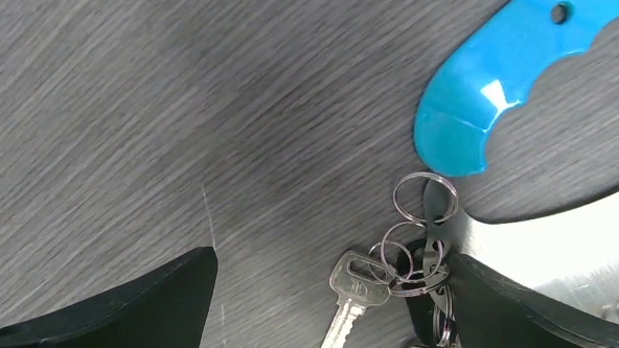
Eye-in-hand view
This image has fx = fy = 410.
Question: Someone behind the camera is looking at the light-blue grip located at column 486, row 77. Which way should they turn their head to see the silver key located at column 359, row 292, right or left?
[A] left
[B] right
Answer: A

Question: If the light-blue grip located at column 486, row 77's image x-coordinate (increasing rightward) were mistakenly reported using the silver key located at column 359, row 292's, would the value be too small or too large?
[A] too small
[B] too large
Answer: A

